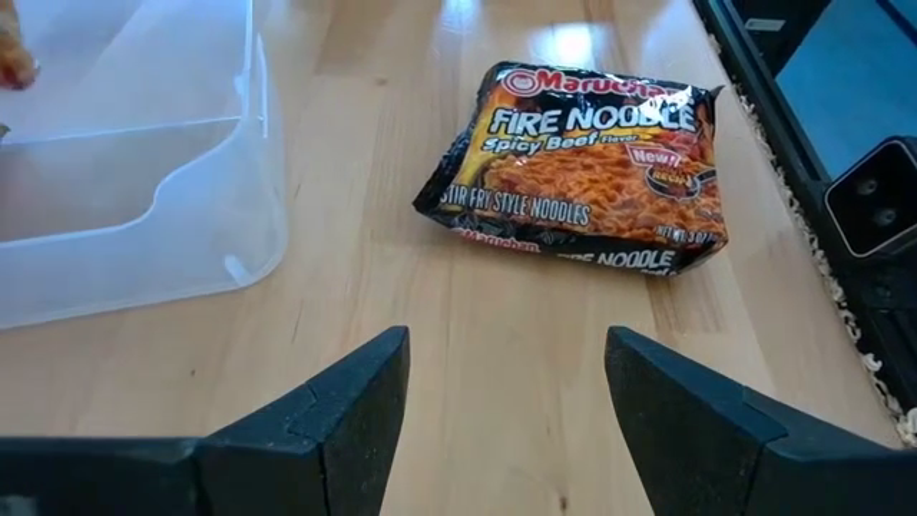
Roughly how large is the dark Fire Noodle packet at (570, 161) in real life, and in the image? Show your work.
Actual size ≈ 12.9 cm
Endpoints: (453, 140), (718, 188)
Size in the image = sqrt((718 - 453)^2 + (188 - 140)^2) = 269 px
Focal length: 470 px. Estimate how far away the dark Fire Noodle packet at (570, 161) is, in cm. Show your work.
Distance from the camera = focal length * actual size / size in the image = 470 * 12.9 / 269 = 22.5 cm
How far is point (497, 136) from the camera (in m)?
0.231
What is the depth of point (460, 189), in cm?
21.9
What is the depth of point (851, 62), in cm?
183.9
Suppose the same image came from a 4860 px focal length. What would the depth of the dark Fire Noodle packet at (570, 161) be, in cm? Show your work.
Distance from the camera = focal length * actual size / size in the image = 4860 * 12.9 / 269 = 233.1 cm
